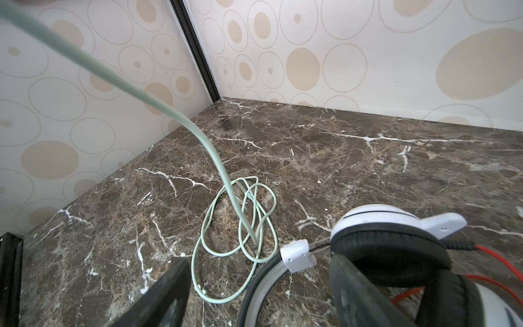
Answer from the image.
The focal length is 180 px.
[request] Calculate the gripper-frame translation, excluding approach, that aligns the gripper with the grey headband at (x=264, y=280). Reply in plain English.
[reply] Aligning the claw with the grey headband at (x=264, y=280) in the gripper frame takes 0.2 inches to the right and 5.0 inches down.
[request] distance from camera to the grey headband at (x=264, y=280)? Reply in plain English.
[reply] The grey headband at (x=264, y=280) has a depth from the camera of 8.5 inches.
